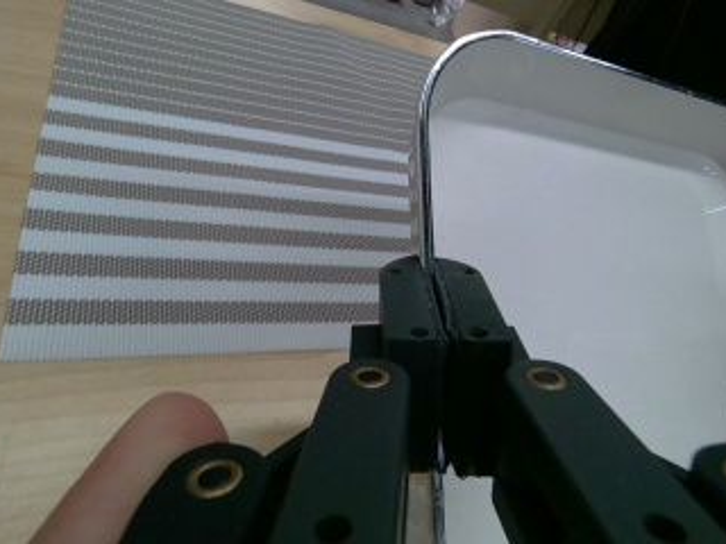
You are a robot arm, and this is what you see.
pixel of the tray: x=604, y=227
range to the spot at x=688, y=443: 15 centimeters.
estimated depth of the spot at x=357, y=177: 31 centimeters.
